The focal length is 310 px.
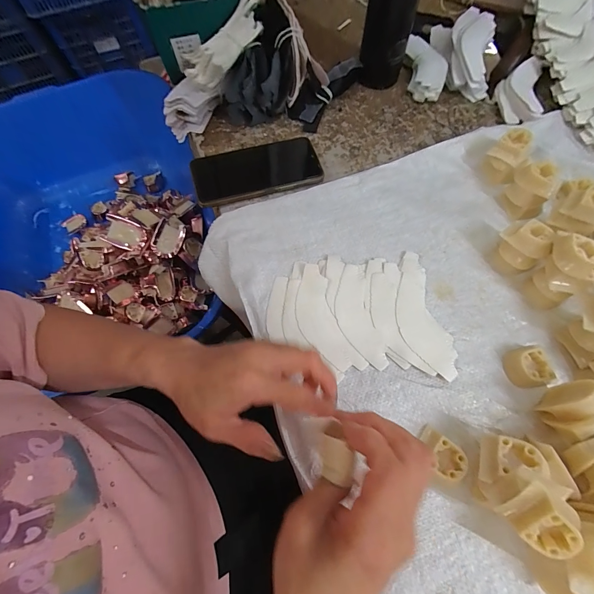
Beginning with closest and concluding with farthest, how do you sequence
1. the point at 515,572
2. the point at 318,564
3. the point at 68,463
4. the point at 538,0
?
1. the point at 318,564
2. the point at 68,463
3. the point at 515,572
4. the point at 538,0

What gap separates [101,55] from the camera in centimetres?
144.6

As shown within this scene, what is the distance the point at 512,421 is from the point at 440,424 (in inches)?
2.66

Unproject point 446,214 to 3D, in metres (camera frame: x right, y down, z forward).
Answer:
(0.183, -0.101, 0.380)

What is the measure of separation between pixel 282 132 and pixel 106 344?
0.358 m

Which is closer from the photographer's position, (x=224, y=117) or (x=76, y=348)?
(x=76, y=348)

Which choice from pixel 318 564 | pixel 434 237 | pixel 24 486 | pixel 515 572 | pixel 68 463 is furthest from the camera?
pixel 434 237

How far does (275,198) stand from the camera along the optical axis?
1.269ft

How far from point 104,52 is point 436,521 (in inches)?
79.93

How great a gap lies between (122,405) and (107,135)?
622mm

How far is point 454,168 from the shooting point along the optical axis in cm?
40.5

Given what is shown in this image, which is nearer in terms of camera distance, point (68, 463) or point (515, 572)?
point (68, 463)

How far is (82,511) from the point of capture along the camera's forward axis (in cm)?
19.2

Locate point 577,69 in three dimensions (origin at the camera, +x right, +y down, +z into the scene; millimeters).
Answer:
(393, -319, 435)

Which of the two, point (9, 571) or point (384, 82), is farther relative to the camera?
point (384, 82)

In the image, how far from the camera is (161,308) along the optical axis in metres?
0.510

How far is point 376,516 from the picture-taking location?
0.456 ft

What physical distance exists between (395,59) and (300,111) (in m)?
0.156

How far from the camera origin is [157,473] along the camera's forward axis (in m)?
0.268

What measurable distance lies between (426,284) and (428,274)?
0.013 meters

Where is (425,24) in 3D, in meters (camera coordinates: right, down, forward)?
(0.224, -0.477, 0.543)

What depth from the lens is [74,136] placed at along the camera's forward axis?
0.665 meters

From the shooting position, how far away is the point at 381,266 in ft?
1.158
